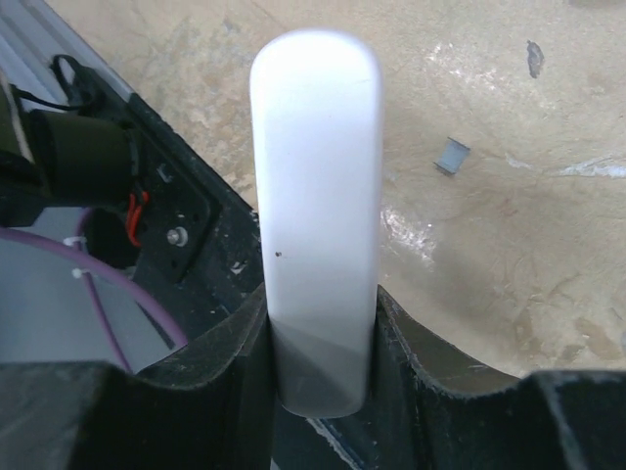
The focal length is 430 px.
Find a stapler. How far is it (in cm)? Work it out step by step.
Pixel: (317, 166)
Endpoints: (260, 223), (379, 223)
Size in the image = 379 - 260 = 119 px
Actual size ≈ 2.6 cm
Distance from the camera = focal length × actual size / size in the image = 430 × 2.6 / 119 = 9.4 cm
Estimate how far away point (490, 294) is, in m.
0.185
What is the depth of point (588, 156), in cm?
16.0
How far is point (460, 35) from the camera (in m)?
0.184
